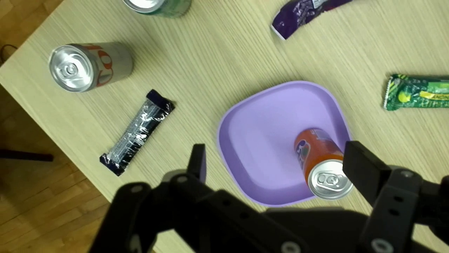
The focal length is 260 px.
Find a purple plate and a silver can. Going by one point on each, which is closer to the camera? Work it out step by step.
Purple plate: at (262, 124), depth: about 39.7 cm
Silver can: at (89, 65), depth: about 29.3 cm
Depths: 29.3 < 39.7
Answer: silver can
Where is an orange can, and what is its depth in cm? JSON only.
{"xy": [318, 152], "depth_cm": 31.1}
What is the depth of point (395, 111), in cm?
37.0
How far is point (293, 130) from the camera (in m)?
0.394
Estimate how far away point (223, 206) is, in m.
0.088
